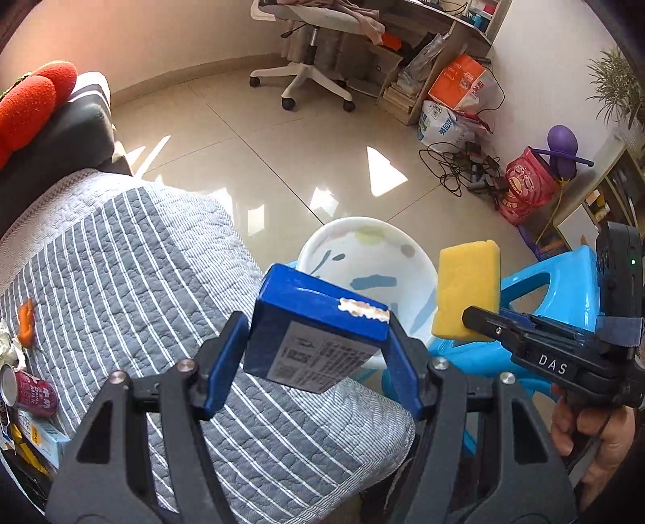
Please tell me the depth of the spot at pixel (457, 269) as seen from the camera. (Unit: cm) 19.6
If you stretched a string from the spot at pixel (354, 167) straight to the blue carton near (318, 335), how long would it be in cm? 86.2
